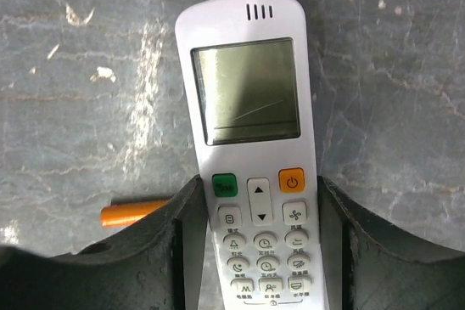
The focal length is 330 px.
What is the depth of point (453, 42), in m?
0.134
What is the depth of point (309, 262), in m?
0.136
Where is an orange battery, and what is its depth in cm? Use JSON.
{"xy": [120, 214], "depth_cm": 15.4}
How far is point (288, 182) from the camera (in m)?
0.126
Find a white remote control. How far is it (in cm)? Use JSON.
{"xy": [241, 43], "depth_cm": 11.3}
